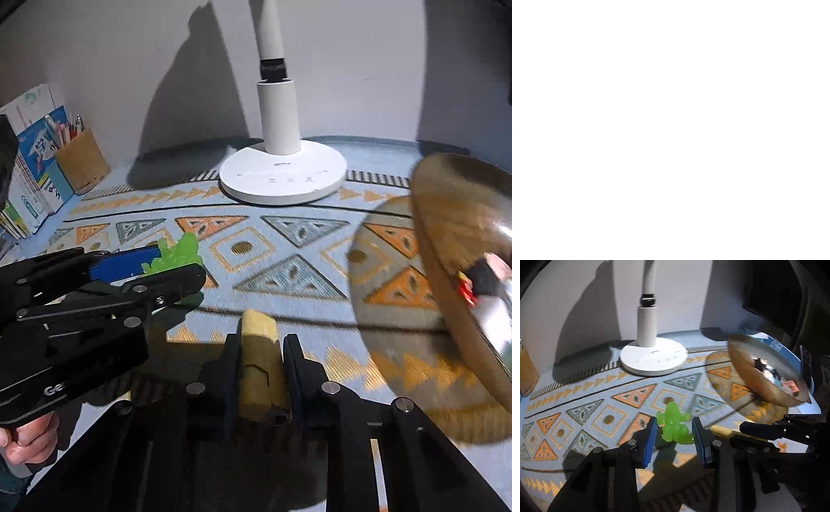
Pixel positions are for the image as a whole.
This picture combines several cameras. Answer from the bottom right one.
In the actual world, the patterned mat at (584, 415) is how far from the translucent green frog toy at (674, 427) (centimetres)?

15.2 centimetres

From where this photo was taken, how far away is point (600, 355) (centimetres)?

26.3 centimetres

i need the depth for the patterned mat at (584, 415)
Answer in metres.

0.151 metres

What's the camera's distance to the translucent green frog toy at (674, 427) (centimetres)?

11.1 centimetres

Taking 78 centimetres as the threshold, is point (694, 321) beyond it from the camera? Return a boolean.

false

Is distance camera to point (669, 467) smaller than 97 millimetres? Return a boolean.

false

